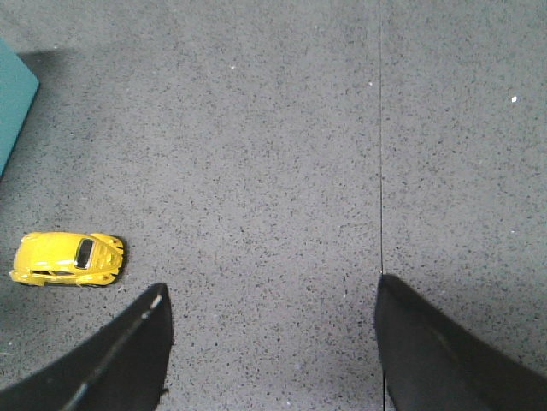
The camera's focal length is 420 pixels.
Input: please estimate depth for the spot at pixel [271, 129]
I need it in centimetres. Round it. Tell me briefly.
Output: The camera is 41 centimetres from the spot at pixel [271, 129].
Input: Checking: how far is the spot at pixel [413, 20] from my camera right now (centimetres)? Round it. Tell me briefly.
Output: I'd say 43 centimetres.
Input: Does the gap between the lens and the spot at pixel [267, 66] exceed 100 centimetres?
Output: Nope.
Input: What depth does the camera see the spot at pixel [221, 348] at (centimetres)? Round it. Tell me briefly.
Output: Its depth is about 33 centimetres.
